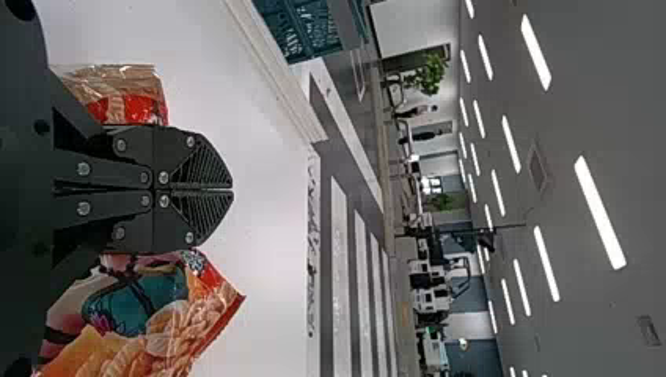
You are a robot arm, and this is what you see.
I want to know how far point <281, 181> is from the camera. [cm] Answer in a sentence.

Along the camera's viewing axis, point <281, 181> is 54.1 cm out.

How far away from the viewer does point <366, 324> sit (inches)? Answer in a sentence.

Measured from the camera, point <366, 324> is 160.9 in away.

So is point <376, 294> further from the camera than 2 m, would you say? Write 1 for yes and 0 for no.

1

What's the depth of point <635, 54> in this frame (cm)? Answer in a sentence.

Looking through the camera, point <635, 54> is about 273.8 cm away.

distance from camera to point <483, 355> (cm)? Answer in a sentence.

Along the camera's viewing axis, point <483, 355> is 1120.0 cm out.

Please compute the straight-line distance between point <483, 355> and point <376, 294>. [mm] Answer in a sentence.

The distance from point <483, 355> to point <376, 294> is 8578 mm.

